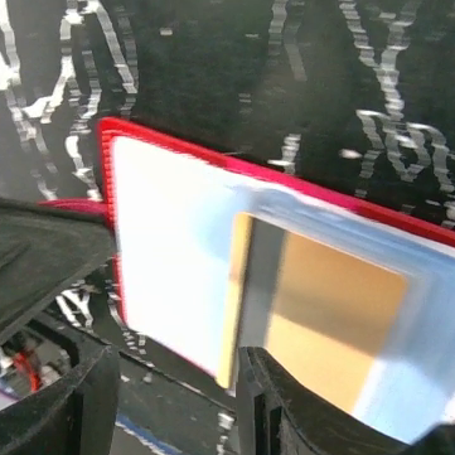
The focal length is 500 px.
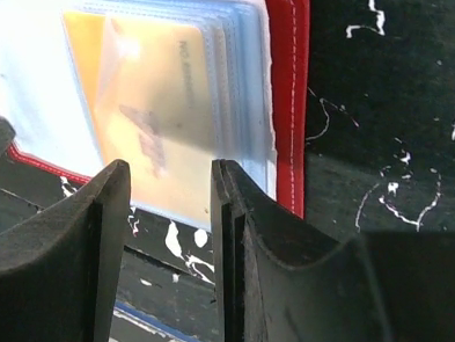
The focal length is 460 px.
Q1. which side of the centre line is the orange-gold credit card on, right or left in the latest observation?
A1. Left.

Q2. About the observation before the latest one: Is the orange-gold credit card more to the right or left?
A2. Right.

